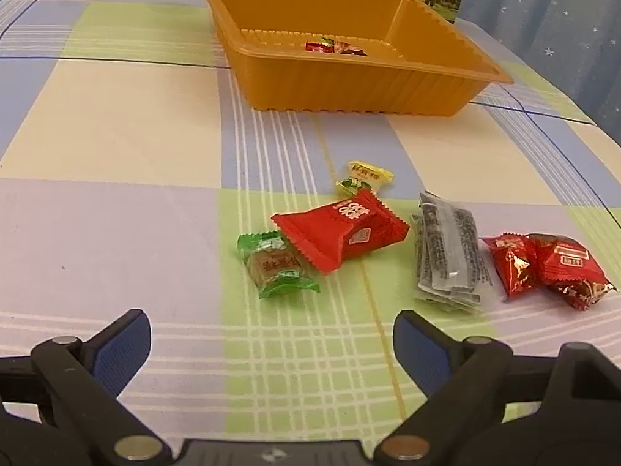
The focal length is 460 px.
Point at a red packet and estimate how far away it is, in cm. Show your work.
Location: (330, 234)
Edge pixels: (334, 202), (350, 257)
Size in the image = sqrt((350 - 334)^2 + (257 - 202)^2) = 57 px
True size: about 3.0 cm
Depth = focal length * true size / size in the image = 460 * 3.0 / 57 = 24.2 cm
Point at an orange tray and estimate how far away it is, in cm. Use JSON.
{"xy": [418, 65], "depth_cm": 33.7}
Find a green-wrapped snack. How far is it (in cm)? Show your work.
Location: (272, 261)
Edge pixels: (250, 276), (297, 254)
Size in the image = sqrt((297 - 250)^2 + (276 - 254)^2) = 52 px
True size: about 2.6 cm
Depth = focal length * true size / size in the image = 460 * 2.6 / 52 = 23.0 cm
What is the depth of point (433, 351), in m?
0.106
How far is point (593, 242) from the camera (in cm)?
31.0
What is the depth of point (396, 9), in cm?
50.3
